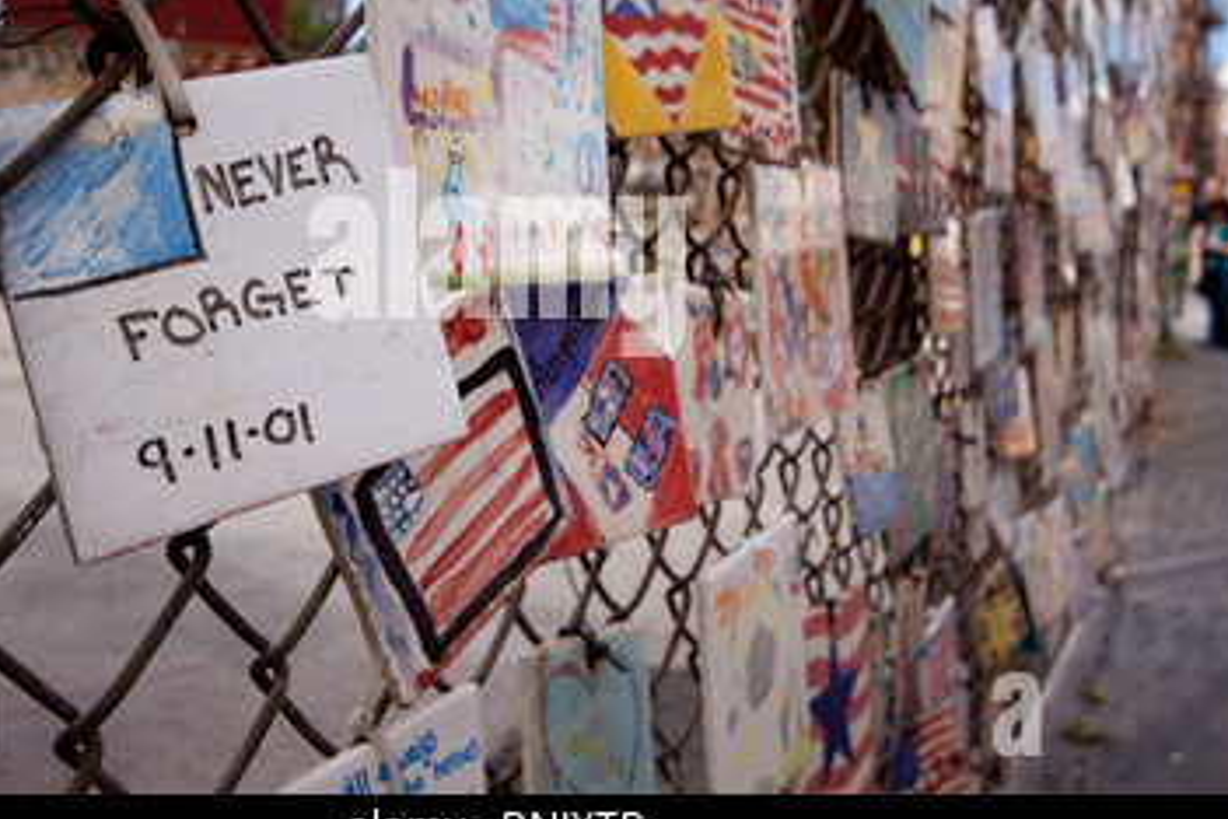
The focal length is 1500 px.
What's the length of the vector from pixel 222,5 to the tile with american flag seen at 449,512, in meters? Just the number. 0.218
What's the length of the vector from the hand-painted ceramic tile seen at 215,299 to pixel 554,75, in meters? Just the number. 0.208
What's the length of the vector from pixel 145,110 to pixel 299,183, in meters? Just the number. 0.056
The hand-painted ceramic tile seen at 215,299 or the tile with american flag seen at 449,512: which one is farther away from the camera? tile with american flag
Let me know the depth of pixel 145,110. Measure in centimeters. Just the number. 49.8
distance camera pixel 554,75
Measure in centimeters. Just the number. 64.3
